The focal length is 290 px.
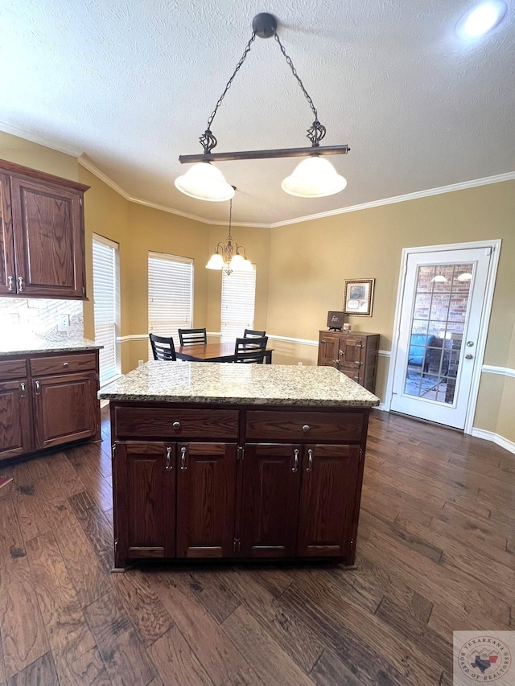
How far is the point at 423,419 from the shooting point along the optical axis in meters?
3.72

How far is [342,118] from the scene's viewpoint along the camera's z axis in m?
2.24

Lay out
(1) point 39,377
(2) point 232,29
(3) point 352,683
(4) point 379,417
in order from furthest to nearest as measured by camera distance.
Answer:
(4) point 379,417 → (1) point 39,377 → (2) point 232,29 → (3) point 352,683

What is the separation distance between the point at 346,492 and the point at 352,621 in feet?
1.75

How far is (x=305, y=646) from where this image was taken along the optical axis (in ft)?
3.97

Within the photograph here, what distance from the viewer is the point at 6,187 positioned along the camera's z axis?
232 centimetres

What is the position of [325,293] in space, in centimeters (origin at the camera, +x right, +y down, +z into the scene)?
(111, -81, 466)

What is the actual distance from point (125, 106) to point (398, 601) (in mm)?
3628

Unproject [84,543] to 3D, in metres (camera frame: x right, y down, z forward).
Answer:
(-1.02, 1.18, 1.68)

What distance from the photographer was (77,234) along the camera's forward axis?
2.73 metres

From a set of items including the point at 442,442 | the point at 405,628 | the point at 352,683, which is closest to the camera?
the point at 352,683

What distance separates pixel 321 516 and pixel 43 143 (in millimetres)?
3885

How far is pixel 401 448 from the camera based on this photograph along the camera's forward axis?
2984 mm

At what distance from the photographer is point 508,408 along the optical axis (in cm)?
310

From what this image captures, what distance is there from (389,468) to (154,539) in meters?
2.08

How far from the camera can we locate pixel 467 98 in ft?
6.38

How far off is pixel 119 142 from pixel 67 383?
2324 mm

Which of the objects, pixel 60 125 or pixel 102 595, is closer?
pixel 102 595

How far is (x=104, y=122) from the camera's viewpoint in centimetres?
242

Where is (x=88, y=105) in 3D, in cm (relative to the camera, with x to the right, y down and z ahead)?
(-130, -184, 221)

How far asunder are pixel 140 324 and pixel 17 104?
2.81m

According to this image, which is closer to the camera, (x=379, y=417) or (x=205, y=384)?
(x=205, y=384)

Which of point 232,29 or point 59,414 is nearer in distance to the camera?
point 232,29
